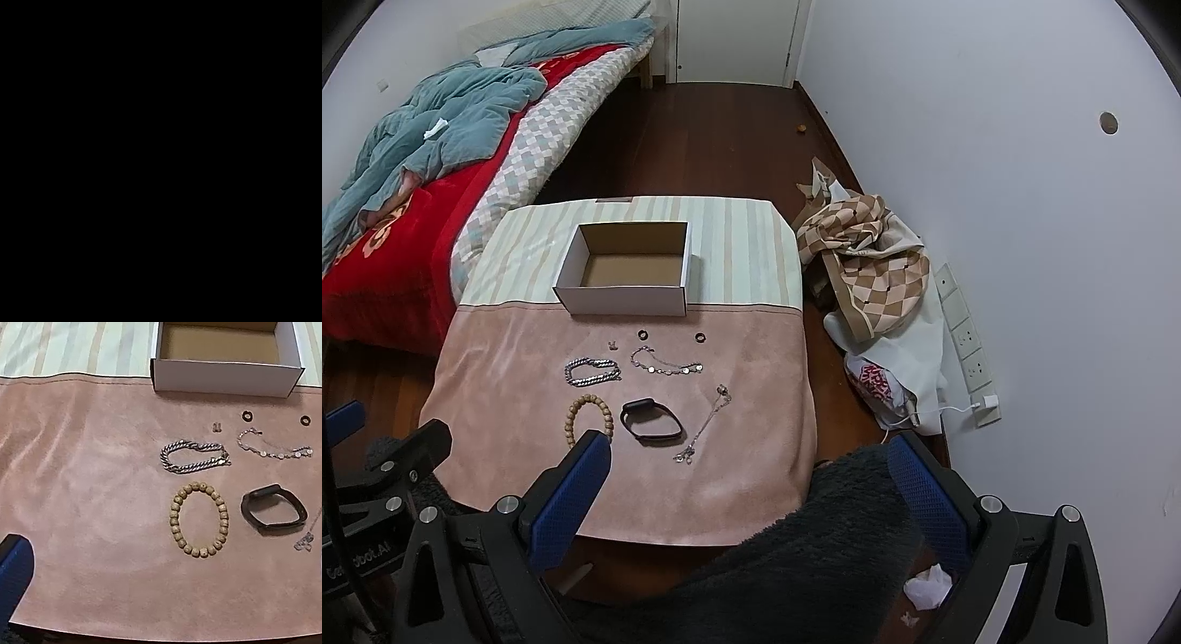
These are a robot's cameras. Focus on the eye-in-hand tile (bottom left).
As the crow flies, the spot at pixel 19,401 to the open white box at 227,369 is 0.27 m.
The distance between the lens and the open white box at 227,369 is 0.38 m.
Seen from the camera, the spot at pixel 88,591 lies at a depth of 0.36 m.
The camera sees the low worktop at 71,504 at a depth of 0.39 m.
